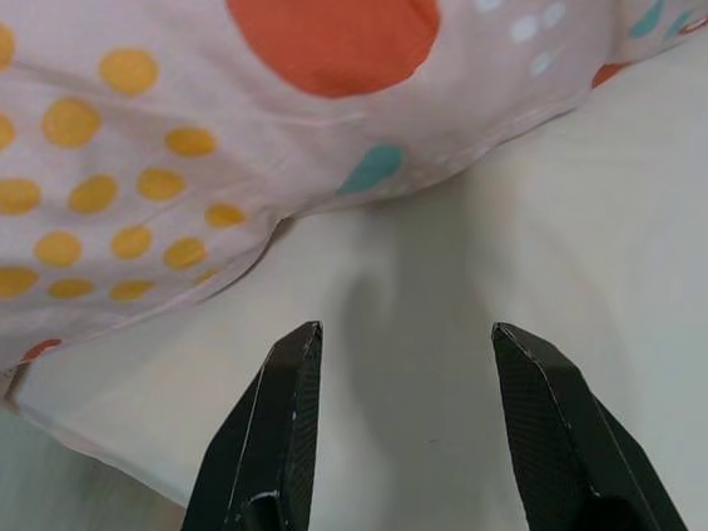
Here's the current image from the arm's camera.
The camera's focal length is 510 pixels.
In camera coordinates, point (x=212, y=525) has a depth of 6.4 centimeters.
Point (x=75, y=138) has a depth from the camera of 12.4 centimeters.
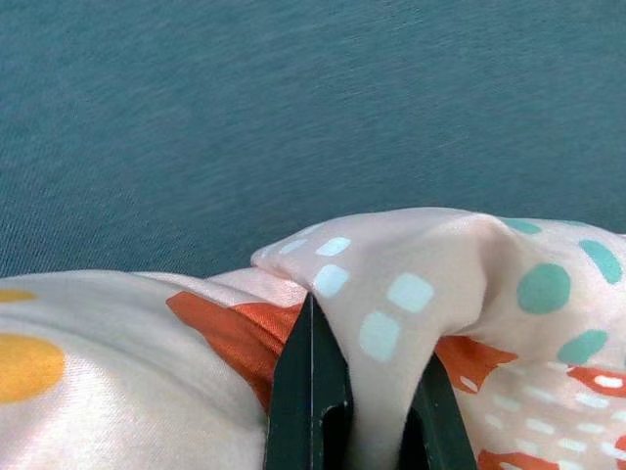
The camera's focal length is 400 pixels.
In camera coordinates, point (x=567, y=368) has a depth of 10.1 centimeters.
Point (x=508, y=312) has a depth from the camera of 8.0 centimeters.
